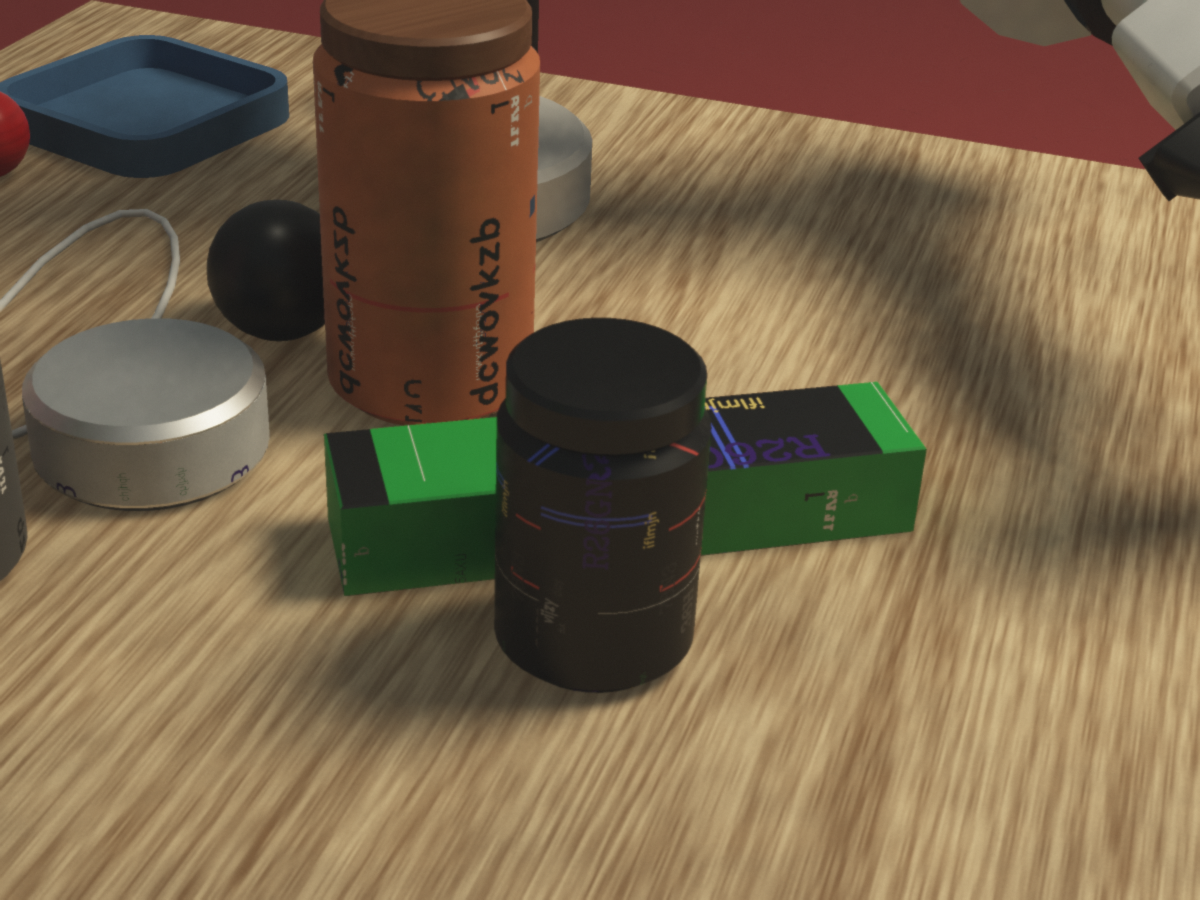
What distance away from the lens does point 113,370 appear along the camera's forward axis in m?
0.648

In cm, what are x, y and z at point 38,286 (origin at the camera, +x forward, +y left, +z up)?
(77.3, 23.9, 7.0)

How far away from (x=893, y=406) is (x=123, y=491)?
271 millimetres

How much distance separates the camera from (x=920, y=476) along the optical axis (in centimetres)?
63.0

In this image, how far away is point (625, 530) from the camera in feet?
1.717

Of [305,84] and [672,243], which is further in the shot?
[305,84]

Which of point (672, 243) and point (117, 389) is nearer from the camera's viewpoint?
point (117, 389)

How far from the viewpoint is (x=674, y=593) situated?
0.547 m

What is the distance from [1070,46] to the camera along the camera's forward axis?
9.513 ft

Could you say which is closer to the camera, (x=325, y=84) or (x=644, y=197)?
(x=325, y=84)

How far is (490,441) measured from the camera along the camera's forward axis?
2.020 ft

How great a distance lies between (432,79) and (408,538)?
15.6 centimetres

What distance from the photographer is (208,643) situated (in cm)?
57.6

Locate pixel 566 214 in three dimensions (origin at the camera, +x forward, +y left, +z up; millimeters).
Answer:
(830, 15, 108)

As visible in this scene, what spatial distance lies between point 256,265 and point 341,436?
4.75 inches

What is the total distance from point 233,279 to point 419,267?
0.100 m

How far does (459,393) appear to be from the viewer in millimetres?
677
